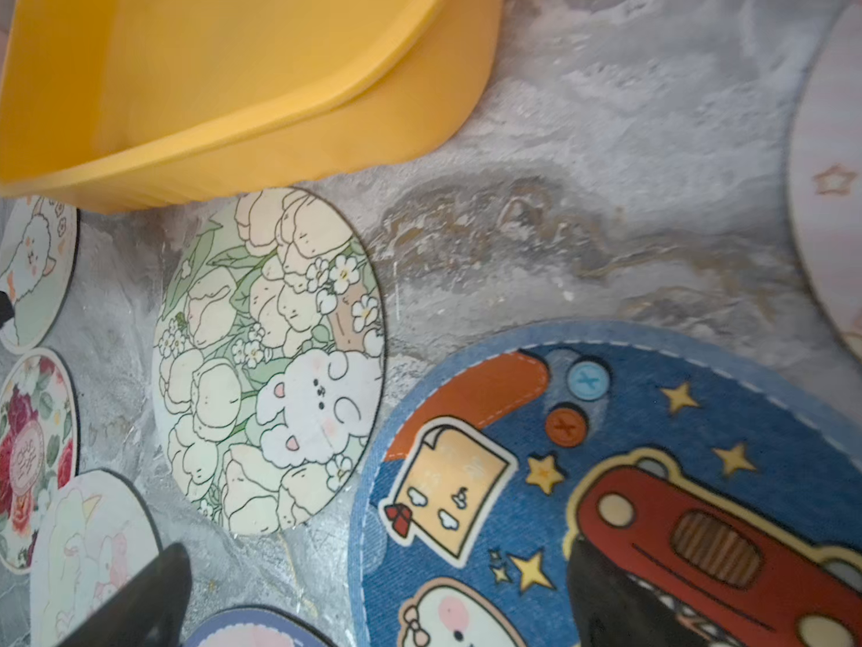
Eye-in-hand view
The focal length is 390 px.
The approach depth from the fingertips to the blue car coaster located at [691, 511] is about 1.0 in.
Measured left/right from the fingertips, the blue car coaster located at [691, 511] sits 3.7 in to the right.
